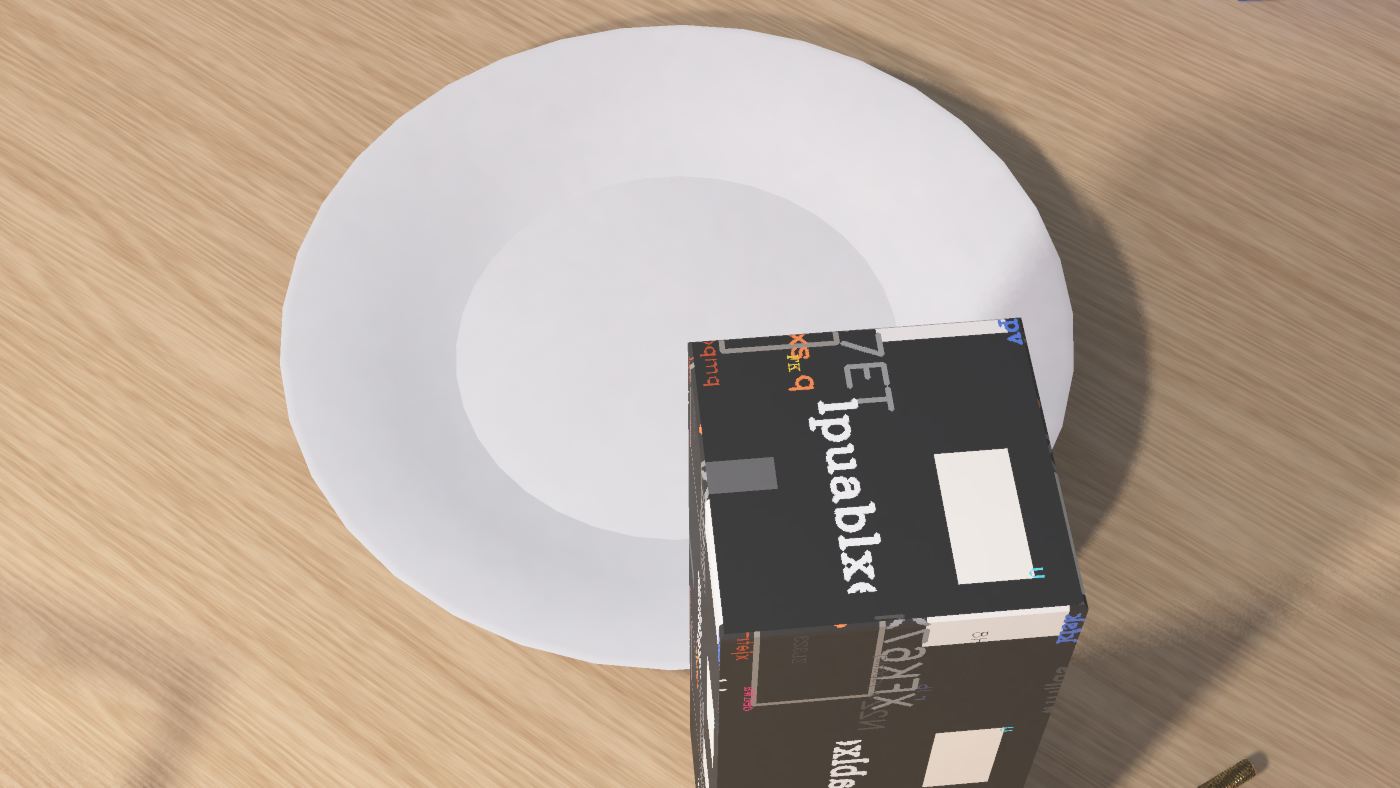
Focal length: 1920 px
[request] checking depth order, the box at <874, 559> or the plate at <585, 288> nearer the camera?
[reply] box
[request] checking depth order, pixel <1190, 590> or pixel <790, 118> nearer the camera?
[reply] pixel <1190, 590>
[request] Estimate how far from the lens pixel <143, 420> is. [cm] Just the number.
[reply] 63.0
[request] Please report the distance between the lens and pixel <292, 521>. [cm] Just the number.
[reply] 60.9
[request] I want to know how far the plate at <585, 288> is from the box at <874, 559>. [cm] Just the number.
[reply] 30.0
